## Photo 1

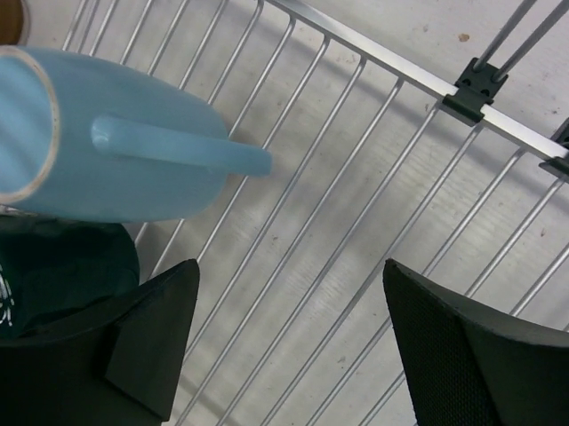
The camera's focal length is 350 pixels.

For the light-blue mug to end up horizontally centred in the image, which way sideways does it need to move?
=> Right
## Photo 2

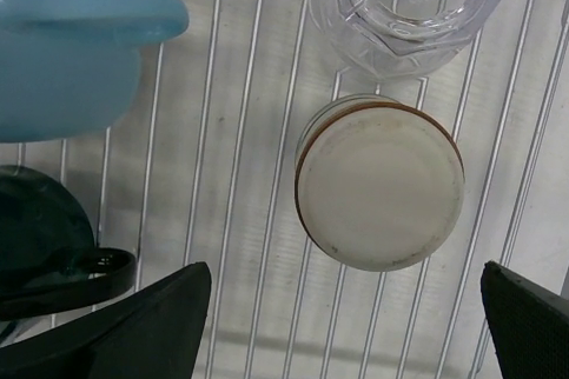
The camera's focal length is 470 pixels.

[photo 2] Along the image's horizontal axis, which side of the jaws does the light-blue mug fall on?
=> Left
